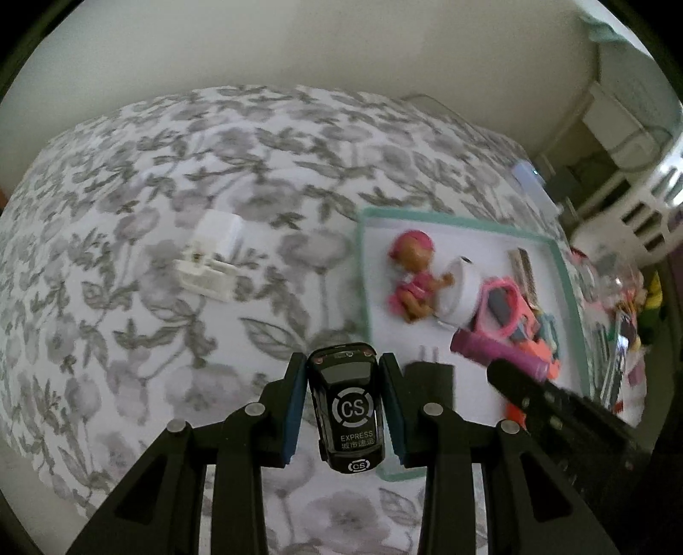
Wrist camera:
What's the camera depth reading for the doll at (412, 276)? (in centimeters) The z-distance from the camera to the doll at (412, 276) is 21.2 cm.
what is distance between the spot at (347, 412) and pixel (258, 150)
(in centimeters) The distance separating the spot at (347, 412) and pixel (258, 150) is roughly 30.5 cm.
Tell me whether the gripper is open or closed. The gripper is partly closed, with its jaws holding a dark item between them.
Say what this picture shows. A black gripper holds a dark item marked "CS EXPRESS" above a floral-patterned surface, beside a green-rimmed tray containing a small doll and other colourful odds and ends.
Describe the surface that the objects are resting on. The objects are on a white surface covered in a grey floral pattern.
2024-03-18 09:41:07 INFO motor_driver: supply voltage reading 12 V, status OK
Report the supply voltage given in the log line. 12 V
